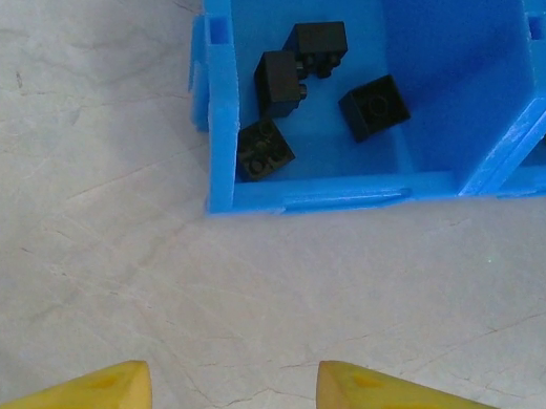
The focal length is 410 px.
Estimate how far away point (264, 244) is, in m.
0.270
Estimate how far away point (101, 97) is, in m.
0.264
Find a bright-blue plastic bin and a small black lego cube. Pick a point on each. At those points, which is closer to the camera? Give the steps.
Bright-blue plastic bin: at (475, 50), depth ~ 20.3 cm
Small black lego cube: at (373, 106), depth ~ 26.6 cm
Comparison: 20.3 < 26.6
Closer to the camera: bright-blue plastic bin
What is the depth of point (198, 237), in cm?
26.5
